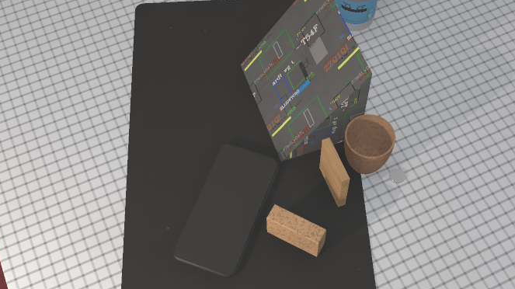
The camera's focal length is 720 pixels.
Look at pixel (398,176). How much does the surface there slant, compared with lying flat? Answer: Roughly 0°
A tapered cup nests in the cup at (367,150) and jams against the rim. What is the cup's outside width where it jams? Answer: Roughly 52 millimeters
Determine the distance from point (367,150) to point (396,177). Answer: Roughly 47 millimeters
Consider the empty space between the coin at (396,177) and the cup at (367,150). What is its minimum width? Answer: Roughly 13 millimeters
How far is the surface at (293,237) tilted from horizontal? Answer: Roughly 90°
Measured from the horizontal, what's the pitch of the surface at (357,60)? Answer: Roughly 52°
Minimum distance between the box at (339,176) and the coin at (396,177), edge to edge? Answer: Roughly 62 millimeters
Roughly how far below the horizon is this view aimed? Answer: Roughly 61°
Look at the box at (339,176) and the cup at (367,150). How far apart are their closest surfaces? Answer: Roughly 17 millimeters
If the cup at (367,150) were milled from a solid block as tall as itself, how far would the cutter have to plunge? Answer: Roughly 53 millimeters
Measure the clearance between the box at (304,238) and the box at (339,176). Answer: Roughly 46 millimeters
